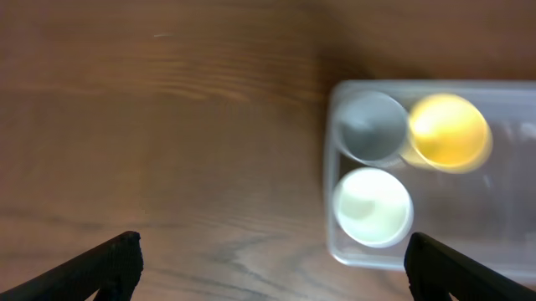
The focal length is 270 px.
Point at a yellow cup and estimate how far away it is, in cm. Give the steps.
Position in the image: (449, 136)
Edges: (443, 171), (456, 95)
Size in the image = sqrt((456 - 443)**2 + (171 - 95)**2) = 77 px
Actual size ~ 7.9 cm
Distance = focal length * actual size / size in the image = 270 * 7.9 / 77 = 27.7 cm
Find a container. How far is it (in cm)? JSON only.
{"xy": [475, 205], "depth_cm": 35.1}
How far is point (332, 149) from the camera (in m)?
0.371
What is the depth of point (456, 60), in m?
0.369
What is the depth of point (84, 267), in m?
0.068
